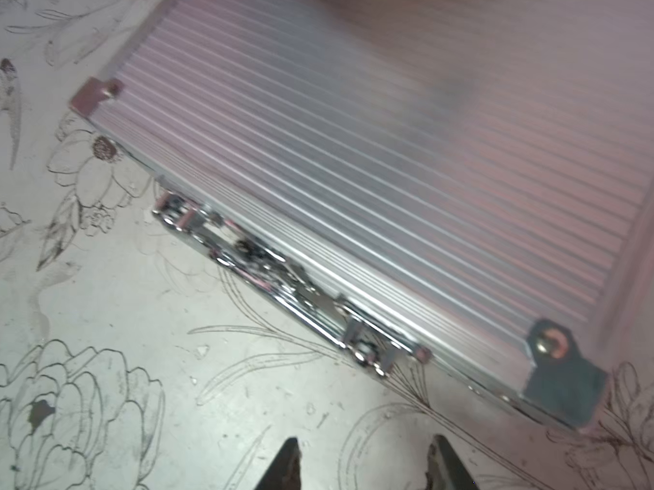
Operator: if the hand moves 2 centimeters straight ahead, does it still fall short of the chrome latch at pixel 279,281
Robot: Yes.
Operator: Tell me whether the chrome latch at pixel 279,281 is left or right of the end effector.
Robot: Left.
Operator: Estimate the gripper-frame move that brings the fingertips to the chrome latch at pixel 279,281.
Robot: 3.5 centimeters to the left; 2.6 centimeters up; 5.3 centimeters forward.
